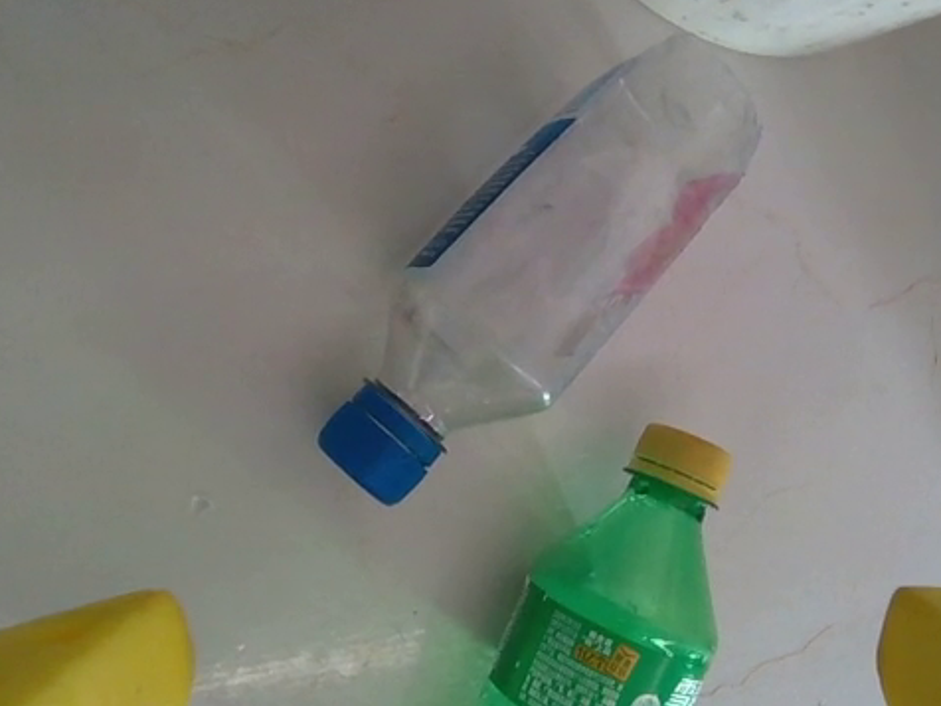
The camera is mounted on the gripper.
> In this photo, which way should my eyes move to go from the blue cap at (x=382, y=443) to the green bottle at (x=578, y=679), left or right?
right
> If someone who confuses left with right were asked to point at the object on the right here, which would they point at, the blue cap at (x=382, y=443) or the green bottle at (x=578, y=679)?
the blue cap
